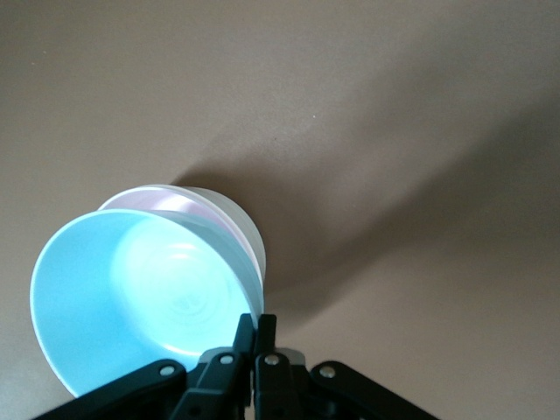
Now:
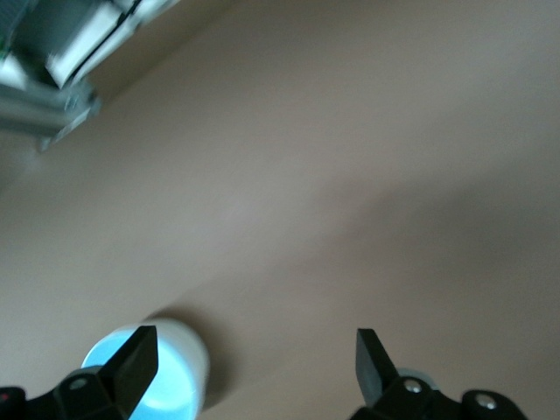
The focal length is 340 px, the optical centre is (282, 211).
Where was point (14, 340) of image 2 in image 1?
[12, 258]
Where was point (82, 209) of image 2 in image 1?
[42, 48]
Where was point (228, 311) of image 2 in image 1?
[284, 163]
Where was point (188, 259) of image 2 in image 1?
[208, 89]
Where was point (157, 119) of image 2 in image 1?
out of view
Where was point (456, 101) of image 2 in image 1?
out of view
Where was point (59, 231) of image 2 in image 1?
[22, 92]
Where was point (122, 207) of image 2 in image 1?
[94, 29]
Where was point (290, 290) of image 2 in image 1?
[385, 102]
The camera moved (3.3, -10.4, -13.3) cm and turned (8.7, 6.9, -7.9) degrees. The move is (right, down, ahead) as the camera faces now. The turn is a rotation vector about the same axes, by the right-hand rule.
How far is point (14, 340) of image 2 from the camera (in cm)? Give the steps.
In image 1: (12, 258)
Lens distortion: small
Without the rotation = (12, 258) rotated by (-8.7, -6.9, 7.9) degrees = (-80, 274)
Disparity in x = -80 - 14 = -94 px
Pixels from centre = -80 - 282 = -362 px
Depth = (focal length * move right - pixels from centre * move ahead) / disparity = (340 * 3.3 - (-362) * (-13.3)) / (-94) = (1122 - 4814.6) / (-94) = -3692.6 / (-94) = 39.3 cm
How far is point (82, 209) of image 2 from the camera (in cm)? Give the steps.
In image 1: (42, 48)
Lens distortion: small
Without the rotation = (42, 48) rotated by (-8.7, -6.9, 7.9) degrees = (18, 62)
Disparity in y = 62 - 209 = -147 px
Pixels from centre = 62 - 211 = -149 px
Depth = (focal length * move down - pixels from centre * move ahead) / disparity = (340 * (-10.4) - (-149) * (-13.3)) / (-147) = (-3536 - 1981.7) / (-147) = -5517.7 / (-147) = 37.5 cm
